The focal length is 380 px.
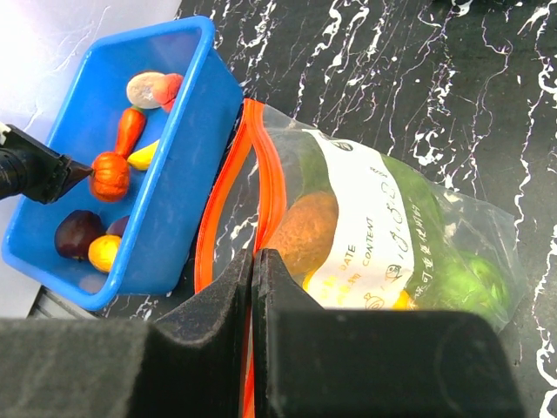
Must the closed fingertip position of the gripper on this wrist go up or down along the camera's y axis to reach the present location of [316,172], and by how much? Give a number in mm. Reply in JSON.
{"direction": "up", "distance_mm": 36}

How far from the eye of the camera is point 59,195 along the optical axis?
51.7 centimetres

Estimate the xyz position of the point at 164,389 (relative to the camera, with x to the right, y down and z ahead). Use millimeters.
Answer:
(-15, 23, 47)

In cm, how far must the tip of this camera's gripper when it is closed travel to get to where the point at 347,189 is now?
6.5

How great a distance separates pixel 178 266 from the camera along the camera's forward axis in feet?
1.70

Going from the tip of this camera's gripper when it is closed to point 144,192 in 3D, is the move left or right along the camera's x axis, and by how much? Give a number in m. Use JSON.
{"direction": "left", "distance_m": 0.143}

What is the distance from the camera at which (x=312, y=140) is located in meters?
0.20

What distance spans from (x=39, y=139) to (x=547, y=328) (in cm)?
74.9

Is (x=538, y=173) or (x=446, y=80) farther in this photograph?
(x=446, y=80)

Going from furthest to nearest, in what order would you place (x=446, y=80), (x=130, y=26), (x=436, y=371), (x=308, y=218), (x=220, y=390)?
1. (x=130, y=26)
2. (x=446, y=80)
3. (x=308, y=218)
4. (x=220, y=390)
5. (x=436, y=371)

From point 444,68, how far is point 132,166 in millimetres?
491

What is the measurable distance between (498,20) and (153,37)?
448mm

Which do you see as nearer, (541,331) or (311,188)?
(311,188)

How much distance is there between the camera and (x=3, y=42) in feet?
1.90

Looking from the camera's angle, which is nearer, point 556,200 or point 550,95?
point 556,200

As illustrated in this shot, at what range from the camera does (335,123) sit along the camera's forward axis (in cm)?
48.0

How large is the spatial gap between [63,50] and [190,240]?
422 mm

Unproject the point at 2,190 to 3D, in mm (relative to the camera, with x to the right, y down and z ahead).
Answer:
(-313, -21, 420)

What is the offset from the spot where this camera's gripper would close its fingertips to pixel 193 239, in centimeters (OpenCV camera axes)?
(-11.1, 2.5, 38.7)

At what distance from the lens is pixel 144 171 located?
637mm

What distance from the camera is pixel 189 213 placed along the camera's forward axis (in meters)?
0.51

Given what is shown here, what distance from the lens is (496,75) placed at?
0.39 meters

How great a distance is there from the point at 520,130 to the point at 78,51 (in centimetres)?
69.4

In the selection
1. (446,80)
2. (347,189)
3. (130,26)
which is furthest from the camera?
(130,26)

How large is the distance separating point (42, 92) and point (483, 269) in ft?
2.31

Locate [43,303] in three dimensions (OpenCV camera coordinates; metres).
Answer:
(-0.439, 0.176, 0.691)

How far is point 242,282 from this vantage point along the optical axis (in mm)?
112
